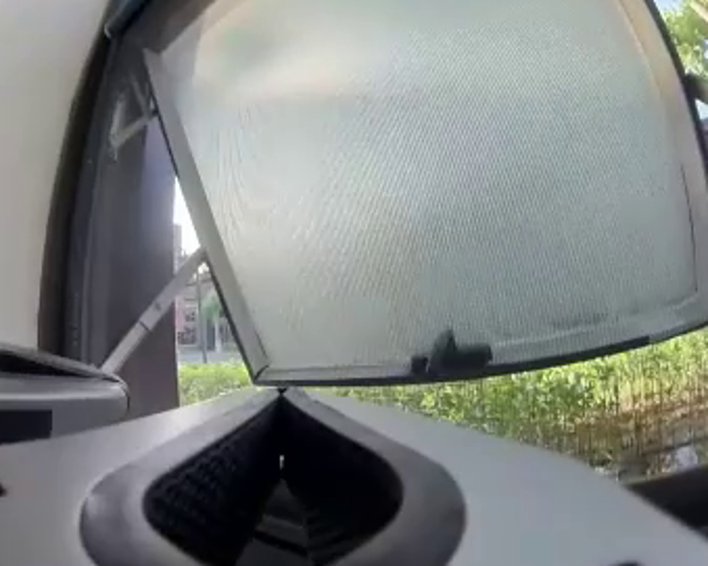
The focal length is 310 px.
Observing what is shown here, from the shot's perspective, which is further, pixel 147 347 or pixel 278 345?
pixel 278 345

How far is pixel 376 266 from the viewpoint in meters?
0.501

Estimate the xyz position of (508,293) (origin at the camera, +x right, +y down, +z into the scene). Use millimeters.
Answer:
(217, 18, 442)

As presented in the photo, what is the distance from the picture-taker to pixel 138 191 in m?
0.481

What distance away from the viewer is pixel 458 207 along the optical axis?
1.421ft

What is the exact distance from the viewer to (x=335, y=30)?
0.393 m

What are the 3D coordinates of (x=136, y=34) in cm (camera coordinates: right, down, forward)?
(-41.6, -49.1, 41.0)

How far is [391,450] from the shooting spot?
77 millimetres

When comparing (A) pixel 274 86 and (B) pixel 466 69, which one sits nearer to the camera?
(B) pixel 466 69

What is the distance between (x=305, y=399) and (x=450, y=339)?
1.371 ft

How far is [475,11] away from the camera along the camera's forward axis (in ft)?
1.086

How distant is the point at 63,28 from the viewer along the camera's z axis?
1.117 ft

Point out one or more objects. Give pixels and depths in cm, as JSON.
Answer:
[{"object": "screen", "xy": [454, 113], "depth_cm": 39.2}]

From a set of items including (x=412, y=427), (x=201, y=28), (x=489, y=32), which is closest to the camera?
(x=412, y=427)

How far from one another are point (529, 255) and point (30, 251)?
73.0cm

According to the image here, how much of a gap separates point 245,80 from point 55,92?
375mm

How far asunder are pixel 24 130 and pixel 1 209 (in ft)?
0.495

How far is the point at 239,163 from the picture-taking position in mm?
525
